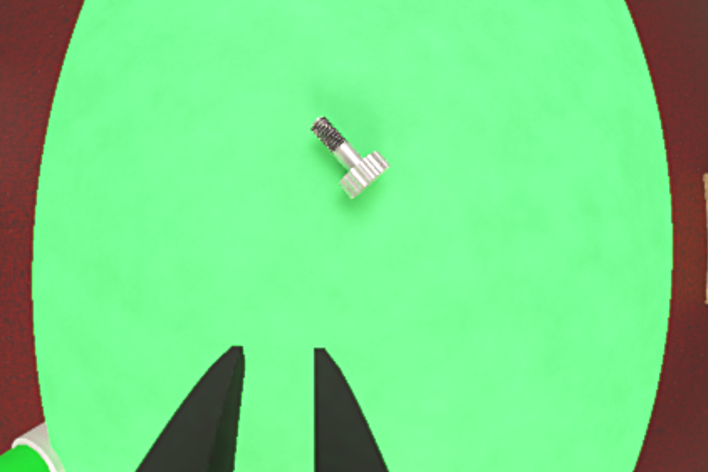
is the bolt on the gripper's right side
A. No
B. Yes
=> B.
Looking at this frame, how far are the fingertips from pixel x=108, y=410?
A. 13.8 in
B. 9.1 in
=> A.
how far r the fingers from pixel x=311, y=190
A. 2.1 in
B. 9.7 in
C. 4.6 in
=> B.
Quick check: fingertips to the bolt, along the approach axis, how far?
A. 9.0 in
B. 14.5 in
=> A.
